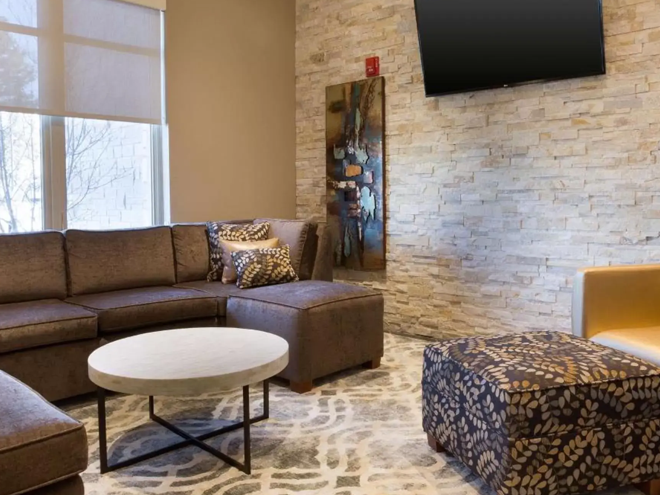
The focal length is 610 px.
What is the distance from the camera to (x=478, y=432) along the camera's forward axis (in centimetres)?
201

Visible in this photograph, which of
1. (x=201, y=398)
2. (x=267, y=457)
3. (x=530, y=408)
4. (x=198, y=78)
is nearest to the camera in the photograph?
(x=530, y=408)

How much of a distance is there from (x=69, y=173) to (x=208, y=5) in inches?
66.0

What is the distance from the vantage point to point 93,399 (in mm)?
3129

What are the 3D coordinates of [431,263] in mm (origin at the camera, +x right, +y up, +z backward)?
(721, -116, -4352)

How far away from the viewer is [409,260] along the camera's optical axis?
14.7 ft

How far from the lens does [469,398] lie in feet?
6.79

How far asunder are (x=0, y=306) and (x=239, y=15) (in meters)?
2.89

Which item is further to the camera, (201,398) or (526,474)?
(201,398)

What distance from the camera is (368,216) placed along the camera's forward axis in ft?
15.4

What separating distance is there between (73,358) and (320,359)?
4.02 ft

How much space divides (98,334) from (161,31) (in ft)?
7.80

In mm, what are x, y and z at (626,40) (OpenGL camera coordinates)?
(1614, 1119, -3382)

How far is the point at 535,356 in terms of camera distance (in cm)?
211

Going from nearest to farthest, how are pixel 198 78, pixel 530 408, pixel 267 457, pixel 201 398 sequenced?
pixel 530 408 → pixel 267 457 → pixel 201 398 → pixel 198 78

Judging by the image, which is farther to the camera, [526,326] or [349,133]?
[349,133]

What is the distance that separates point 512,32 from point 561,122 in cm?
62

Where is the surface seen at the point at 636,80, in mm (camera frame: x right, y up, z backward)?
(1652, 896, -3345)

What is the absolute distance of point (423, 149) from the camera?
436 cm

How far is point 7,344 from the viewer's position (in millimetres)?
2707

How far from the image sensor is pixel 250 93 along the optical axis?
4.96 m

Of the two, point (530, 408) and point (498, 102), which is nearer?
point (530, 408)

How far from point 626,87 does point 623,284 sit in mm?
1239
